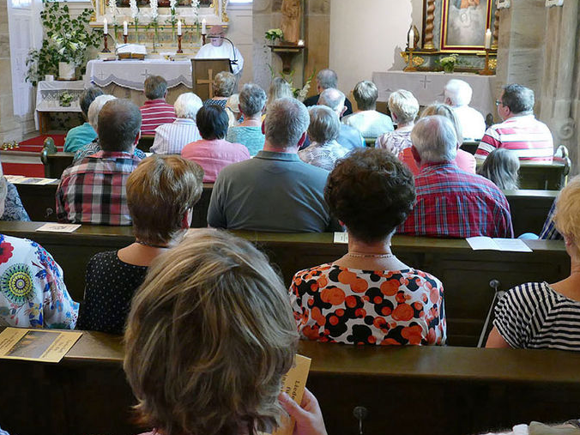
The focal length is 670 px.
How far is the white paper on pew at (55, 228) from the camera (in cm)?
314.6
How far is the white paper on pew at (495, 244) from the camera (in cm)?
291.8
